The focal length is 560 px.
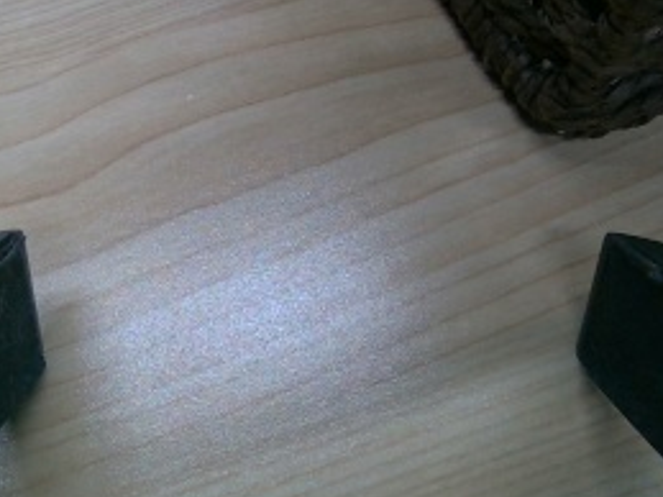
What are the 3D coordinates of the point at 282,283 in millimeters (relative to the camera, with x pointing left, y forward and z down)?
(9, 102, 6)

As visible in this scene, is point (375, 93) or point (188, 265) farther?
point (375, 93)

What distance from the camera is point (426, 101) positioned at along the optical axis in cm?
12.2

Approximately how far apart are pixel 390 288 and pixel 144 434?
0.164ft

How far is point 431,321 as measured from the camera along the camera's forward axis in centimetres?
10.2

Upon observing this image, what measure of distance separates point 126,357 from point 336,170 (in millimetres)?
54

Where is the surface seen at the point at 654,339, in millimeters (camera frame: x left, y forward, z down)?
(-43, 78, 12)

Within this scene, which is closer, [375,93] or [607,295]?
[607,295]

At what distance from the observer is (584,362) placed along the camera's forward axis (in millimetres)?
101

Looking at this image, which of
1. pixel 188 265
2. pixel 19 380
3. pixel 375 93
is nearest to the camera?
pixel 19 380

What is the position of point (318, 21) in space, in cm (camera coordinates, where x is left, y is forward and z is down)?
(0.3, 12.9, -5.2)

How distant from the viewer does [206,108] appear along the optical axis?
11.6cm

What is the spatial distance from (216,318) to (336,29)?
0.238ft

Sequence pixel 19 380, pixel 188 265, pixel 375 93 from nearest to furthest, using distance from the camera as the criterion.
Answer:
1. pixel 19 380
2. pixel 188 265
3. pixel 375 93

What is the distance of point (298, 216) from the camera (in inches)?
4.25

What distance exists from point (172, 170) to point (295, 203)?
26mm

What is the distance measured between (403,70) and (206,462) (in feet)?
0.296

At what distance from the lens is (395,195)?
0.112 m

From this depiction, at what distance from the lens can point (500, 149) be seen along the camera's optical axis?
0.390 ft

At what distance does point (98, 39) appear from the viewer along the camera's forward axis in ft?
0.395

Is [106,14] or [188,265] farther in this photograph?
[106,14]

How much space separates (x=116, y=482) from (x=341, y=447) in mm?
37

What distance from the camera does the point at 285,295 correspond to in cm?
10.1
